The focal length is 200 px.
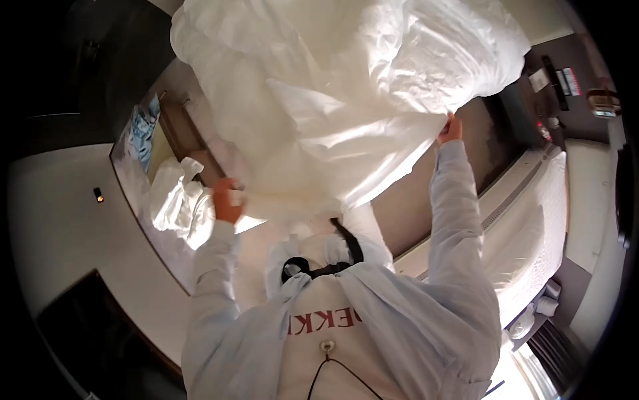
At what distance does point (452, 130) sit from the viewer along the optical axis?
0.410 m

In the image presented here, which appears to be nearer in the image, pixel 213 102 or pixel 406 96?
pixel 406 96

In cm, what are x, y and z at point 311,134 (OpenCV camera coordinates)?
(-2.5, -16.6, 53.1)

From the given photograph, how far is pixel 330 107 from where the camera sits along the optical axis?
48.2cm

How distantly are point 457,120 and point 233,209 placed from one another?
2.000 ft

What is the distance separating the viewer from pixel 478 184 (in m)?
1.213

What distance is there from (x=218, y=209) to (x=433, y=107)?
801 millimetres

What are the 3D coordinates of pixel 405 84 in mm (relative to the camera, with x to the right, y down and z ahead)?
(309, -406, 619)

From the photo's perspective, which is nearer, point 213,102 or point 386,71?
point 386,71

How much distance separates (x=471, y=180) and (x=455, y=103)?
0.533 metres

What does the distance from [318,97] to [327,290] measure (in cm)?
42.5

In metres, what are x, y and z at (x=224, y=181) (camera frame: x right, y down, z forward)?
(-0.268, -0.040, 0.523)

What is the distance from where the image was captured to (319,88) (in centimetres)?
49.8

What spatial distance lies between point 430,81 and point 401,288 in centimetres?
73.9

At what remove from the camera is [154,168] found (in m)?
0.955

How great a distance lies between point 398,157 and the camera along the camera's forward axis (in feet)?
1.567

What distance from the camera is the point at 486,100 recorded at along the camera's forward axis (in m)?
1.175

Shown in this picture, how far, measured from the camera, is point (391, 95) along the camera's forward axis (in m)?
0.625

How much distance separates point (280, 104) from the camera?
20.67 inches

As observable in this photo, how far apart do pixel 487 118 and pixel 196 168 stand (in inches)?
84.44
